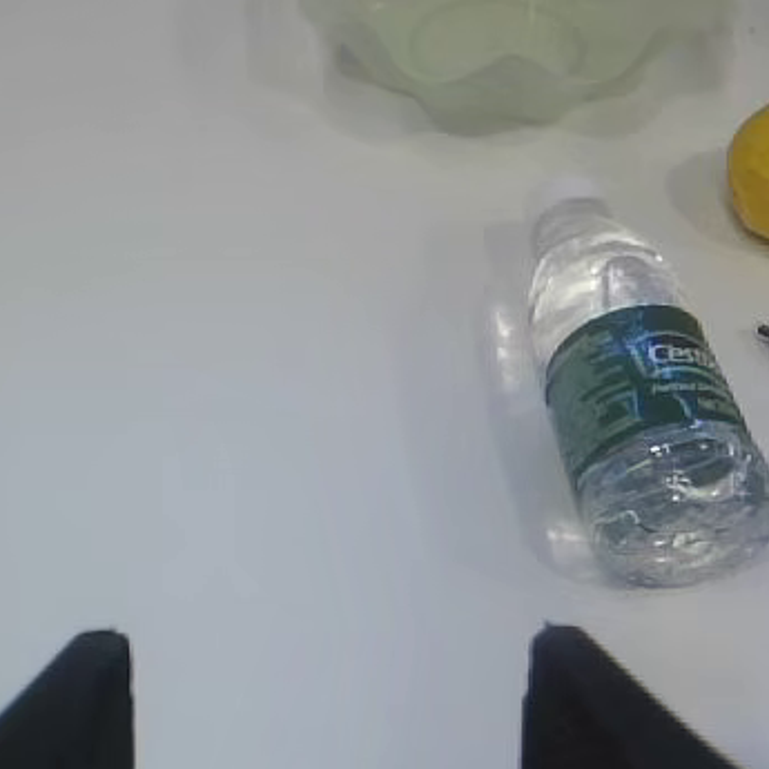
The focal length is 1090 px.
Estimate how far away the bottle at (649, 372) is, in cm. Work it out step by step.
Actual span ≈ 5.7 cm
Edges: (553, 419), (705, 345)
Span in pixels = √((705 − 553)² + (419 − 345)²) = 169 px
Distance from the camera = focal length × actual span / span in pixels = 1090 × 5.7 / 169 = 36.8 cm
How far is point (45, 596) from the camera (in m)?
0.386
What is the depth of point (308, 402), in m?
0.440
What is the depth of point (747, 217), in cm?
47.7
